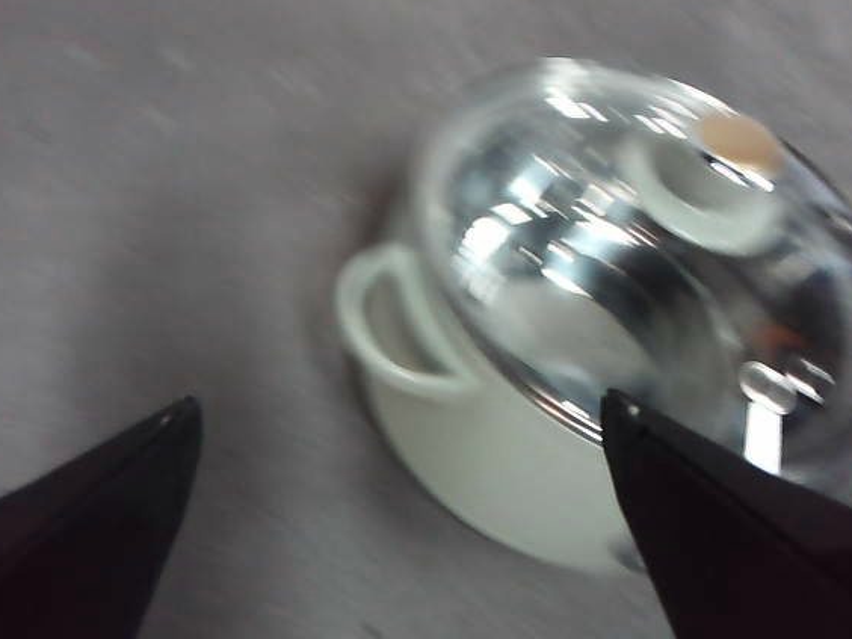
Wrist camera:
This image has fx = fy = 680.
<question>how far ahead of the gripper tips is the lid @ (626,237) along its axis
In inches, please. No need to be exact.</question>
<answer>12 in</answer>
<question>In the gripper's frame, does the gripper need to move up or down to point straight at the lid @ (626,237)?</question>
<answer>down</answer>
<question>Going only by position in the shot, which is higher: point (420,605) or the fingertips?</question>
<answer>the fingertips</answer>
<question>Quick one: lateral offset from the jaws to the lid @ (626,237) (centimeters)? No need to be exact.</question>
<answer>14 cm right</answer>
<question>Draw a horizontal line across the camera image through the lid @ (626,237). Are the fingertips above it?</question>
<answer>no</answer>
